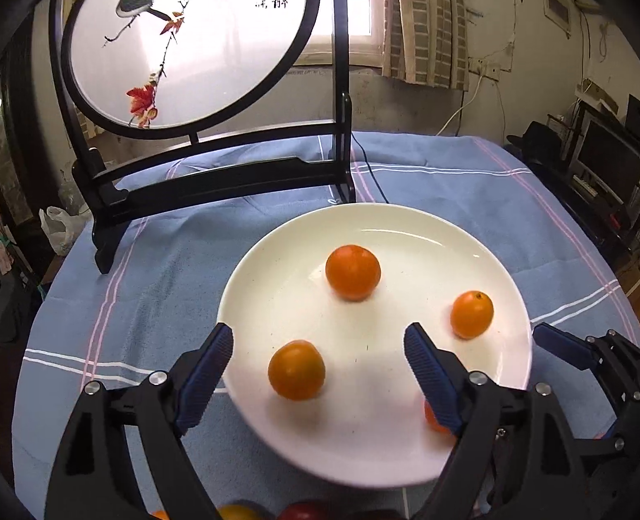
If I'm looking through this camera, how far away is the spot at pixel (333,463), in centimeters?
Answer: The spot at pixel (333,463) sits about 11.3 cm away.
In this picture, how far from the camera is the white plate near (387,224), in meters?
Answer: Looks like 0.263 m.
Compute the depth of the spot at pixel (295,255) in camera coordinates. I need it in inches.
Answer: It's about 9.5 in away.
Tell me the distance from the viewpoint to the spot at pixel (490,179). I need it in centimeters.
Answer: Estimated at 38.0 cm.
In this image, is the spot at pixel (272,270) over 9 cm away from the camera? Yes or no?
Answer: Yes.
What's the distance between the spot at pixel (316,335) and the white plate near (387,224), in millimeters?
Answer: Around 140 mm.
